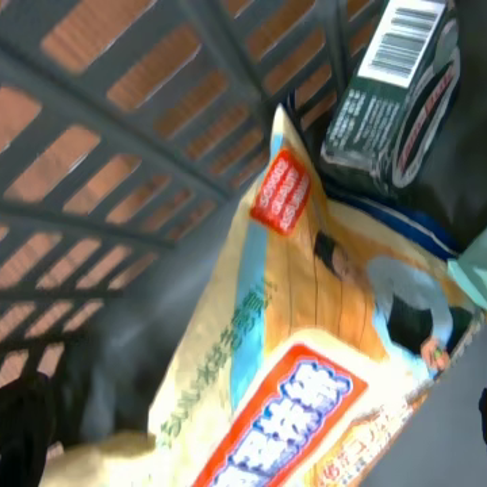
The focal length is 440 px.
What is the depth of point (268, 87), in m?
0.148
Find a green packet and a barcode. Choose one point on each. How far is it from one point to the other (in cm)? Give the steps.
Green packet: at (394, 103), depth ~ 15.4 cm
Barcode: at (394, 38), depth ~ 15.1 cm
Offset across the image ~ 2.2 cm
Depth offset = 15.4 - 15.1 = 0.3 cm
Total distance = sqrt(offset across the image**2 + depth offset**2) = sqrt(2.2**2 + 0.3**2) = 2.2 cm
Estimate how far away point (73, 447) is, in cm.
22.5
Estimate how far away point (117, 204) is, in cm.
14.7
